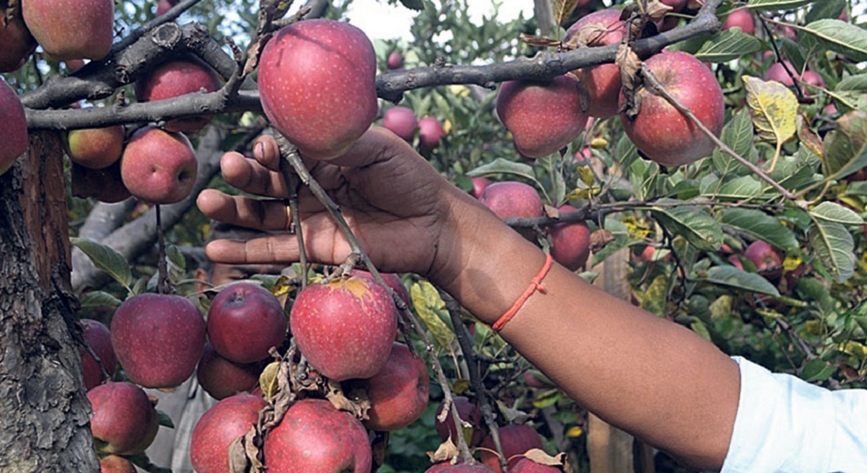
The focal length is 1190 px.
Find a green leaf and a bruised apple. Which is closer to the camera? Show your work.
Green leaf: pixel (739, 280), depth ~ 110.8 cm
Bruised apple: pixel (319, 85), depth ~ 65.4 cm
Comparison: 65.4 < 110.8
Closer: bruised apple
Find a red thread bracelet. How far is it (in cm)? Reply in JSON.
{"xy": [524, 295], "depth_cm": 85.6}
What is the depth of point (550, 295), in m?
0.87
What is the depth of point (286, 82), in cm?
65.1
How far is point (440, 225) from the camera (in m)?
0.85
